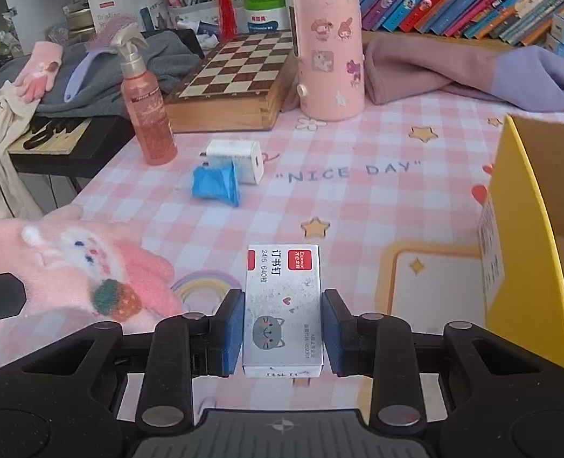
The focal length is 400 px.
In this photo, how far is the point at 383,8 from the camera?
1.938 feet

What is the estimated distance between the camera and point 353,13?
1.326 feet

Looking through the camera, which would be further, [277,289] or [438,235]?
[438,235]

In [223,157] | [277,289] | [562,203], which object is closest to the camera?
[277,289]

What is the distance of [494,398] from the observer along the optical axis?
57mm

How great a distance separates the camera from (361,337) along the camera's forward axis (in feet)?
0.33

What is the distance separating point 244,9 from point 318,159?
1.342 feet

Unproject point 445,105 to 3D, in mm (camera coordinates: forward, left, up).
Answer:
(496, -222, 165)

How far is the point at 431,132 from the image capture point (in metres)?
0.45

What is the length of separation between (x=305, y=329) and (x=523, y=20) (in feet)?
2.21

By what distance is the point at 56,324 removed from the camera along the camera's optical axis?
12.12 inches

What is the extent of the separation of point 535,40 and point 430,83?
0.815 ft

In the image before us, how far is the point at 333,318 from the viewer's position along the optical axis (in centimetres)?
11.4

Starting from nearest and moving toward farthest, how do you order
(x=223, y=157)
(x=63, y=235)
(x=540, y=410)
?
1. (x=540, y=410)
2. (x=63, y=235)
3. (x=223, y=157)

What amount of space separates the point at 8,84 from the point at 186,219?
0.58 metres

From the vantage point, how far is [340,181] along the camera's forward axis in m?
0.40

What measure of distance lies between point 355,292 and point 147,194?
253 millimetres

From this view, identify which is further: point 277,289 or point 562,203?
point 562,203

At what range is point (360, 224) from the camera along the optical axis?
35.6cm

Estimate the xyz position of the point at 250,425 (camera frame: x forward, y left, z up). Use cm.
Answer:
(5.5, 0.5, -2.9)

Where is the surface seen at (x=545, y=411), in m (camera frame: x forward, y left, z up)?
(0.052, -0.044, -0.032)

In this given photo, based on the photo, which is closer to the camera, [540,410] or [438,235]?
[540,410]

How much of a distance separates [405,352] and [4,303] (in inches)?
5.84
